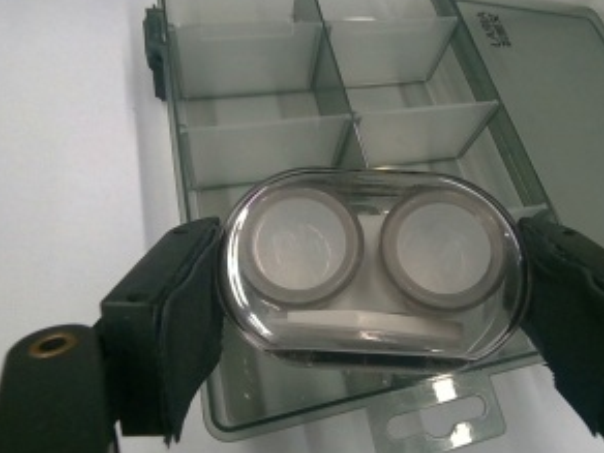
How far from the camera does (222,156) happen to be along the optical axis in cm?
17.4

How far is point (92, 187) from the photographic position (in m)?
0.190

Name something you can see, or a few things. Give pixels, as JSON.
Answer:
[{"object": "clear two-well case", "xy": [371, 265]}]

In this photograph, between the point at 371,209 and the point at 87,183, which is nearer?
the point at 371,209

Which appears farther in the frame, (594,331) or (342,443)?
(342,443)

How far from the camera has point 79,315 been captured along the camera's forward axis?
16.9cm

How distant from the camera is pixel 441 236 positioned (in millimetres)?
82

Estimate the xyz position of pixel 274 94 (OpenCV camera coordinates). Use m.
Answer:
(-0.013, -0.064, 0.217)

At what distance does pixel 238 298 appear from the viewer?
0.083 m

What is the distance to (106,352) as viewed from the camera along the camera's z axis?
0.219 feet

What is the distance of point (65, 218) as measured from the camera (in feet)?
0.602

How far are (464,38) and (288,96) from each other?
0.085m

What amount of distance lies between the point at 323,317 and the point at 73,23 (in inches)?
8.55

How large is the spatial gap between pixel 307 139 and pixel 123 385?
0.124 meters

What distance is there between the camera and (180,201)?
0.510 ft

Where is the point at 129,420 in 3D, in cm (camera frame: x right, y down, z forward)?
(-2.6, 2.9, 7.0)

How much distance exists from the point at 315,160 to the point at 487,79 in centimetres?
8.0

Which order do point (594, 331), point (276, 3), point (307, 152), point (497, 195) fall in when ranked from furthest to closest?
point (276, 3), point (497, 195), point (307, 152), point (594, 331)
